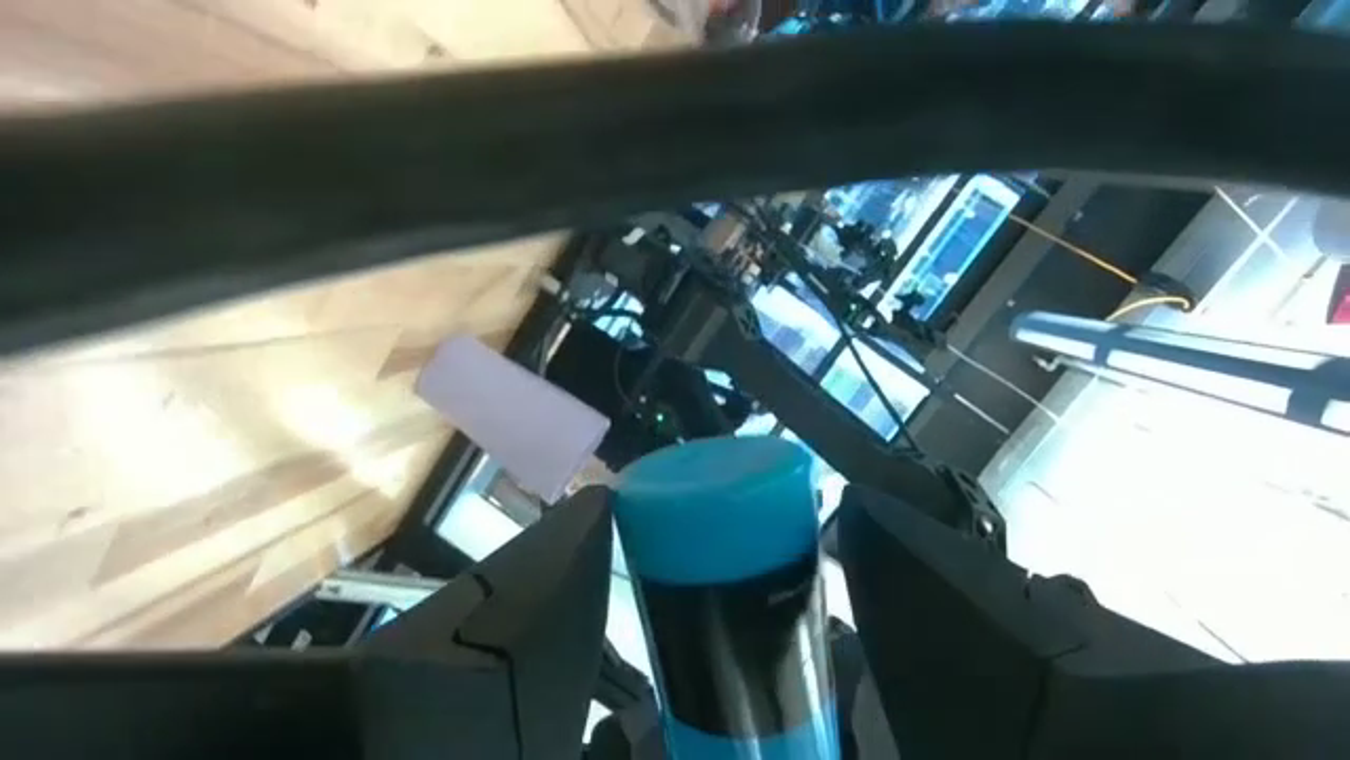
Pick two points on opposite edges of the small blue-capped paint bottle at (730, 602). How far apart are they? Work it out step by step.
True size ≈ 2.7 cm
Opposite edges: (642, 611), (821, 594)
Apparent size = √((821 - 642)² + (611 - 594)²) = 180 px
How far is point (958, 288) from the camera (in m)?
4.429
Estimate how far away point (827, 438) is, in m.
0.566
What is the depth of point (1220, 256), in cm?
377.6
